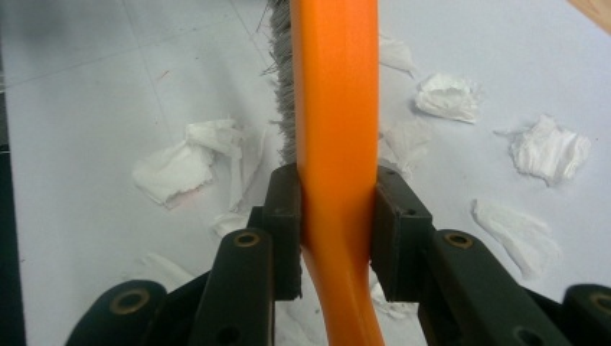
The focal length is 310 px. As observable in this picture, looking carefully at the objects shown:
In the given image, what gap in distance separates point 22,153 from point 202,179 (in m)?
0.134

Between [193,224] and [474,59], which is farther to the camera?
[474,59]

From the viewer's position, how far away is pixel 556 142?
22.7 cm

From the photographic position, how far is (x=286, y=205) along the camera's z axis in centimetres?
8.1

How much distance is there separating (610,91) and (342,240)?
305mm

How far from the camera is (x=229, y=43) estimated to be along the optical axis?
0.273 metres

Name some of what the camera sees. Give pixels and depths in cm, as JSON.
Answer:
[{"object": "handle", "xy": [336, 130], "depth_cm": 8.6}]

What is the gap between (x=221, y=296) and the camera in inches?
2.14

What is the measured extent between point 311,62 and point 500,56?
0.864 feet

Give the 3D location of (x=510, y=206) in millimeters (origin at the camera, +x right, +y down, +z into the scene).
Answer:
(140, 23, 211)

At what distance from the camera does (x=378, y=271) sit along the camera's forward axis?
87 millimetres

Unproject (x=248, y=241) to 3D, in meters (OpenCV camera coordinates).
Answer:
(-0.013, 0.016, 0.073)

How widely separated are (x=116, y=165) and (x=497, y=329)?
239mm

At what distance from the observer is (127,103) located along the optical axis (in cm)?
24.4

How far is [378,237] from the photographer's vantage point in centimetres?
8.7

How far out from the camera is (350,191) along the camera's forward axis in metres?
0.089

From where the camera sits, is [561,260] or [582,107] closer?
[561,260]
